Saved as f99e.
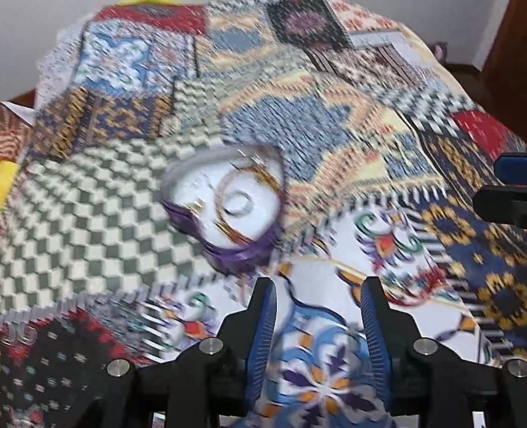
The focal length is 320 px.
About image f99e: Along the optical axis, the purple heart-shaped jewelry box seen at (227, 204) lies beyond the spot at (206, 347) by 15.0 cm.
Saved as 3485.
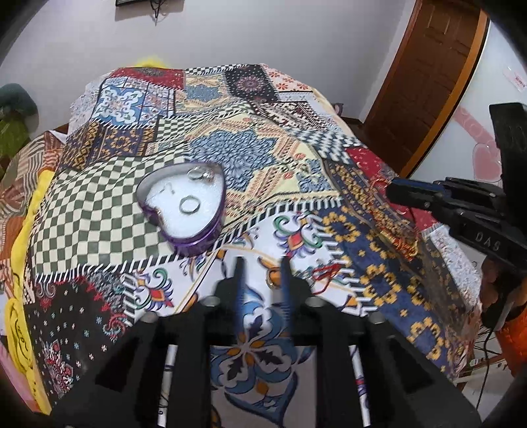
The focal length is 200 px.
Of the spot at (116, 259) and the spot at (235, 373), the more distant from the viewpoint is the spot at (116, 259).
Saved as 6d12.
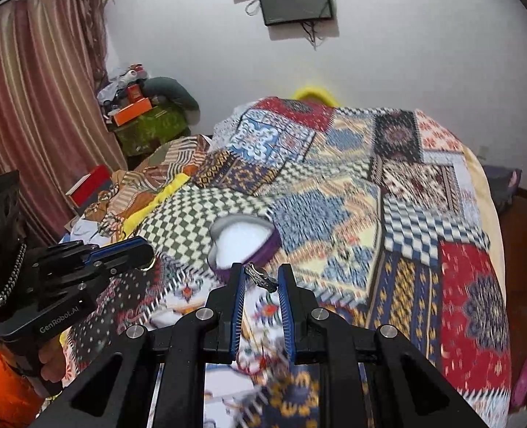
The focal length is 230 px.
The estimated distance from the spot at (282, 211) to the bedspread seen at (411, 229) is 19.5 cm.
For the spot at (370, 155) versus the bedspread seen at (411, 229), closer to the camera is the bedspread seen at (411, 229).
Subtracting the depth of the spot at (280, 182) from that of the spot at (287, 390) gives -34.1 cm.
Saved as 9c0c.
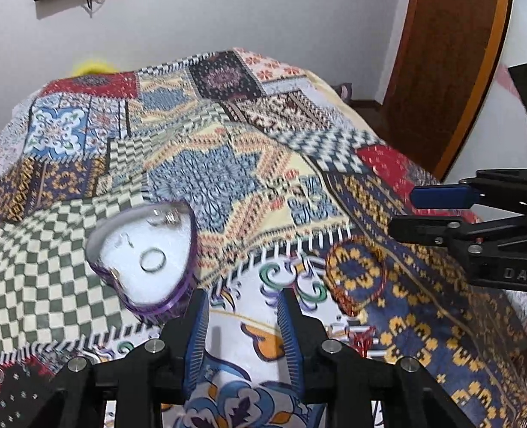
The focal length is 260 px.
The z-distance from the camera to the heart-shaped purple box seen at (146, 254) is 19.6 cm.
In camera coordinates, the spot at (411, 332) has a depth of 14.7 cm.
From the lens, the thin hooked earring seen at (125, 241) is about 20.5 cm away.
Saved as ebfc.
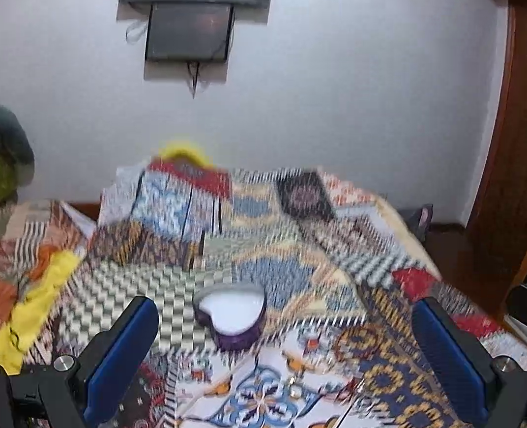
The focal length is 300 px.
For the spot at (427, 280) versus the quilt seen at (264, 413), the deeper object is the spot at (427, 280).
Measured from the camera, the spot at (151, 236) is 59.5 cm away.
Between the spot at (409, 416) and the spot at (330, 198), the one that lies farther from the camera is the spot at (330, 198).
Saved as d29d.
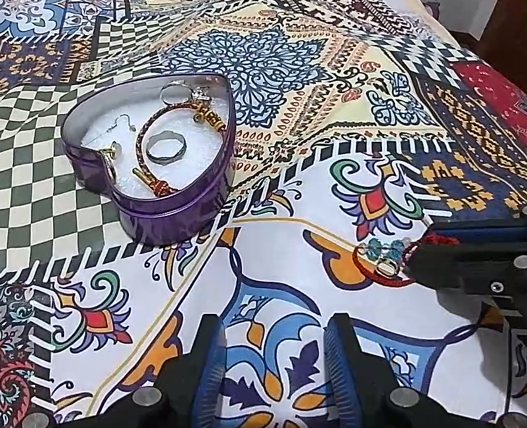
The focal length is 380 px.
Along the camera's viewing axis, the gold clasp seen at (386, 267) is 14.8 cm out.
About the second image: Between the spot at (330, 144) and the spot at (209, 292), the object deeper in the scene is the spot at (330, 144).
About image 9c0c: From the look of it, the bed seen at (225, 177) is 27.7 cm from the camera.
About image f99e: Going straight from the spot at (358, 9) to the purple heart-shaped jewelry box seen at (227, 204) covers 64.5 cm.
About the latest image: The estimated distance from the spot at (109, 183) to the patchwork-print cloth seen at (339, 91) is 15.1 cm.
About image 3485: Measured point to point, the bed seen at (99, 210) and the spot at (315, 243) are 24.9 cm apart.
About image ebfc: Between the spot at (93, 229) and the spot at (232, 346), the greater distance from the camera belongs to the spot at (93, 229).
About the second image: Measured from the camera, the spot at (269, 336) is 12.1 cm away.
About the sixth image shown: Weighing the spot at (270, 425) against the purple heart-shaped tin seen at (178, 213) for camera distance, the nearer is the spot at (270, 425).
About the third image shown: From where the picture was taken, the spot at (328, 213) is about 32.3 cm away.
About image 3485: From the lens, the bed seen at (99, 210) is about 18.7 cm away.
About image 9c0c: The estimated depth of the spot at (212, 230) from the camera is 23.8 cm.
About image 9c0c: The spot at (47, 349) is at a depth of 14.1 cm.
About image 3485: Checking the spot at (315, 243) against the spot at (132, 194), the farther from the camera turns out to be the spot at (132, 194).
